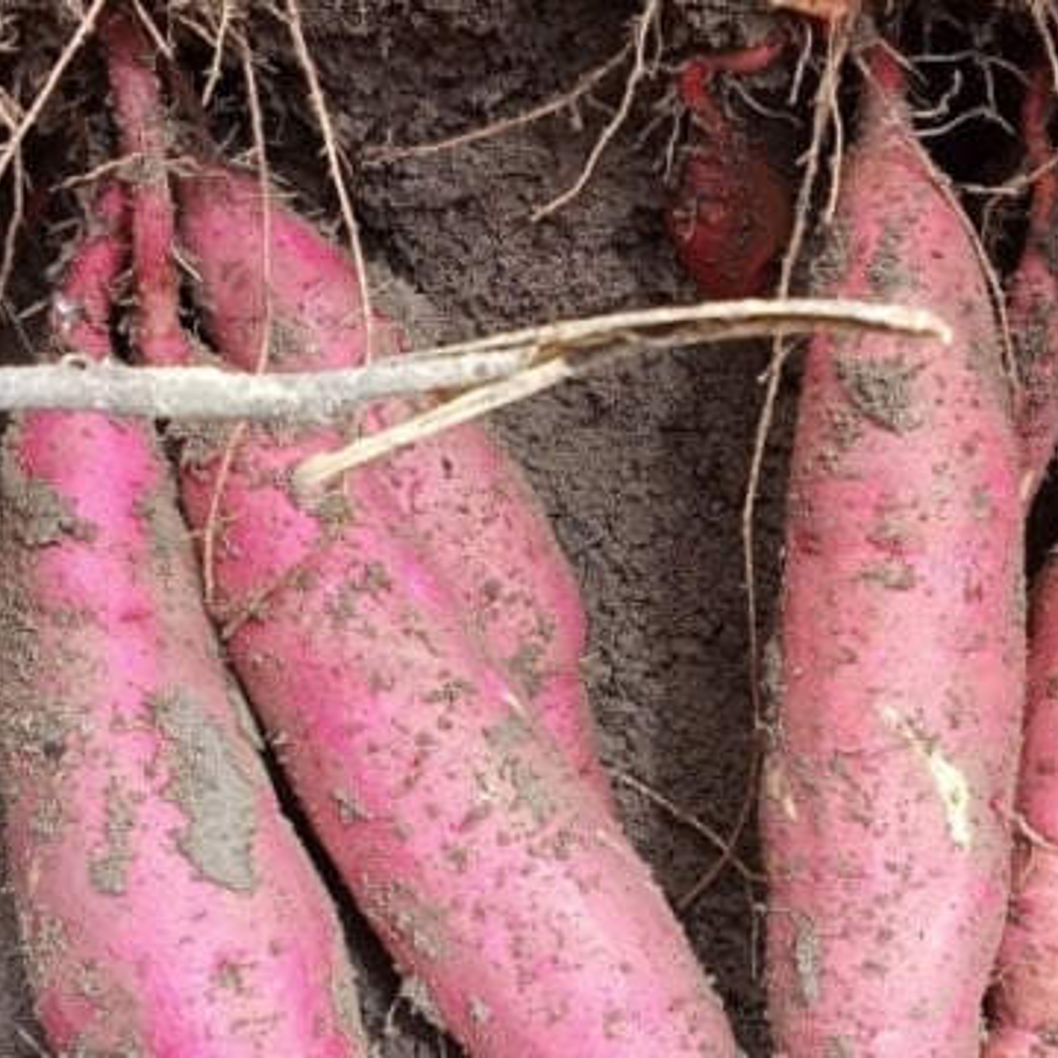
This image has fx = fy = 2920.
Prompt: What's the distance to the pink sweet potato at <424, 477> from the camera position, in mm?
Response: The depth is 565 mm.

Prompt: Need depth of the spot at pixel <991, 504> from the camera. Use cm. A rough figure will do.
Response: Looks like 54 cm.

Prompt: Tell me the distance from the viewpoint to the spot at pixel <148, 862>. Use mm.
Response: I'd say 526 mm.

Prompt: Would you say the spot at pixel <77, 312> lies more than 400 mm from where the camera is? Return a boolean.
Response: True

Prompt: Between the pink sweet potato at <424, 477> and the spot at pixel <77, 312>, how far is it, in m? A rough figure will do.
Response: It's about 0.07 m.

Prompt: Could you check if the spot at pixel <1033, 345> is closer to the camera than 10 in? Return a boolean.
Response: False

